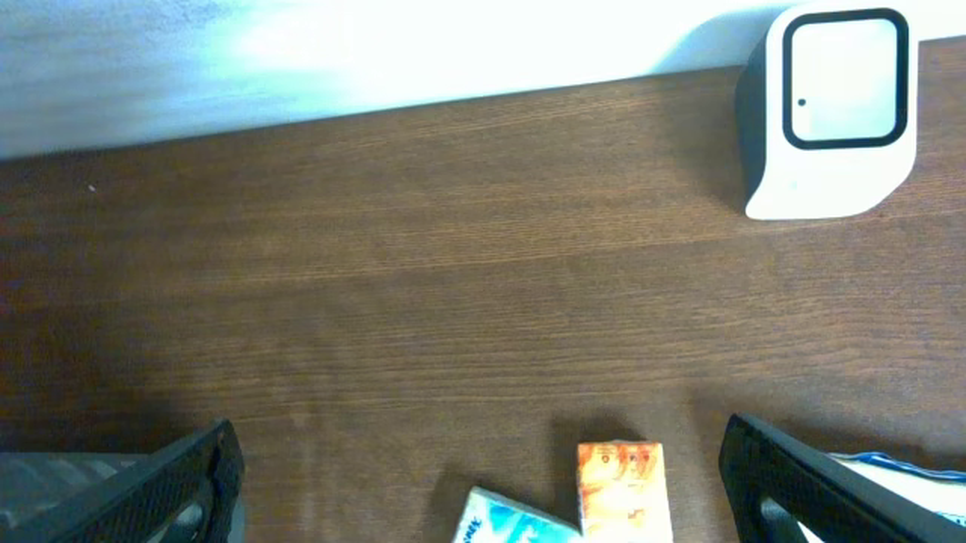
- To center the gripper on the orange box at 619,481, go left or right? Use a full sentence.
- For alignment with the orange box at 619,481, the direction of travel is right.
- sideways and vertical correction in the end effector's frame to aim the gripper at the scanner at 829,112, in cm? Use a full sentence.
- Aligning the claw with the scanner at 829,112 in the gripper's frame takes 22 cm to the right and 3 cm up.
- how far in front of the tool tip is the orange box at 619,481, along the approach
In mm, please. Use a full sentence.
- Moving straight along its axis, the tool tip reaches the level of the orange box at 619,481 after 145 mm.
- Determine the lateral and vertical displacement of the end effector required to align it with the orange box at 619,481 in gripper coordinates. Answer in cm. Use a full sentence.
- The in-plane displacement from the gripper axis to the orange box at 619,481 amounts to 8 cm to the right and 18 cm down.
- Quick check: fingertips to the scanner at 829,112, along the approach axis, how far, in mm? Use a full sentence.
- The approach-axis offset between the TCP and the scanner at 829,112 is 255 mm.
